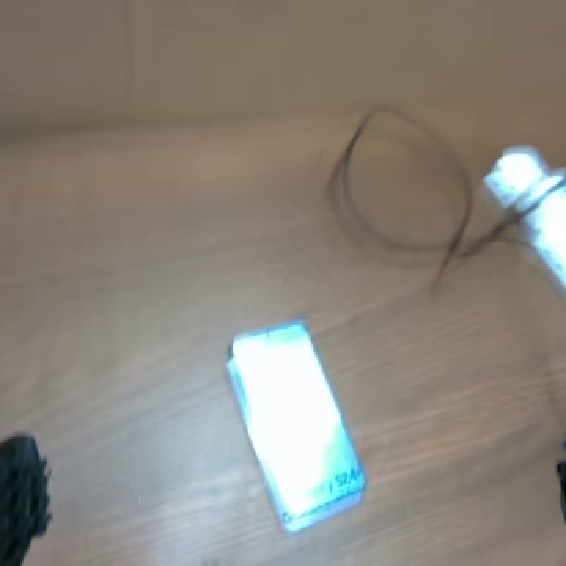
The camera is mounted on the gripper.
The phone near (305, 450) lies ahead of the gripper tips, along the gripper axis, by 257 millimeters.
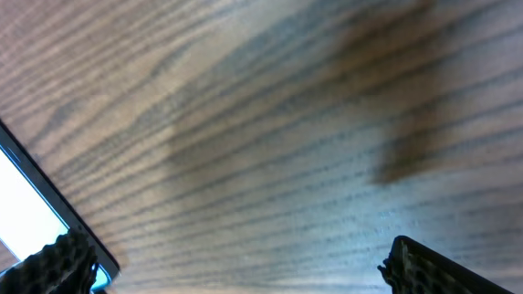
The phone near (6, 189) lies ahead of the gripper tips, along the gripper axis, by 75 millimeters.
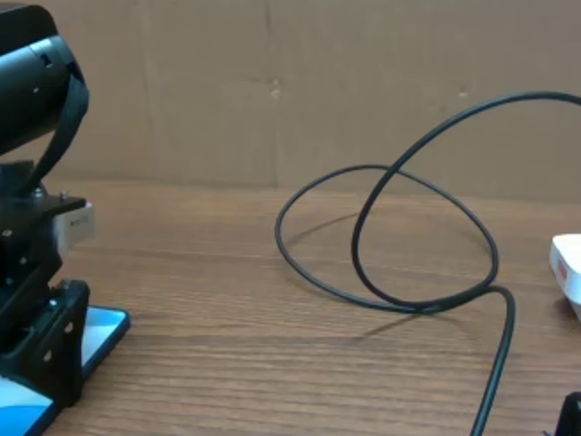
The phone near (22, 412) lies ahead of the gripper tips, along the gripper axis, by 184 millimeters.
